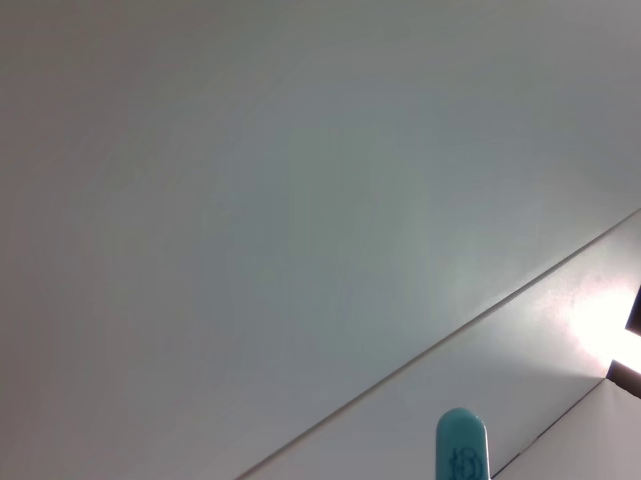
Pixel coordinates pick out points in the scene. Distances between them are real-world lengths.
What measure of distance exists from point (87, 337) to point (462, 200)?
32.1 cm

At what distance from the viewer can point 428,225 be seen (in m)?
0.508

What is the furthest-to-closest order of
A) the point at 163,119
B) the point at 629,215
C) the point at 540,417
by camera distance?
the point at 540,417 → the point at 629,215 → the point at 163,119

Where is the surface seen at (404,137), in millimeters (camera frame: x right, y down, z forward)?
(65, -76, 442)

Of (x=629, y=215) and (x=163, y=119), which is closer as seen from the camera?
(x=163, y=119)

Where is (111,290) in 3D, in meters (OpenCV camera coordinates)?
(-0.115, 0.027, 0.348)

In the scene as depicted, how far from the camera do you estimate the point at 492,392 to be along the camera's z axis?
752 mm

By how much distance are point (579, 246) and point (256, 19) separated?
0.527 meters

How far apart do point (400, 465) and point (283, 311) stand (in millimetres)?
331

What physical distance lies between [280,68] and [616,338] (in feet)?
2.729

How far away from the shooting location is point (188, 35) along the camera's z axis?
0.315 metres

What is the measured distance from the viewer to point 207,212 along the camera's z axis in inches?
14.40

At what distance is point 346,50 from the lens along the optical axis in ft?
1.238

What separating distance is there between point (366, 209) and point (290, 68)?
0.431ft

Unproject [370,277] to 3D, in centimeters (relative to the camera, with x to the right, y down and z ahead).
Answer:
(4.5, 2.8, 49.0)

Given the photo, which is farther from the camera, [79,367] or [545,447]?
[545,447]

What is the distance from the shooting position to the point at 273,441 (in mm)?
506

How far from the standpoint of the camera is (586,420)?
98.1 centimetres

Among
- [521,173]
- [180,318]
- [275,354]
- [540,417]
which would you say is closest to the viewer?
[180,318]

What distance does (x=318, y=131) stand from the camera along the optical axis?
1.284ft

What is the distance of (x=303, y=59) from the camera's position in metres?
0.362

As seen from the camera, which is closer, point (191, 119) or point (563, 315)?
point (191, 119)

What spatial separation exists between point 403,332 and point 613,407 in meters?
0.617
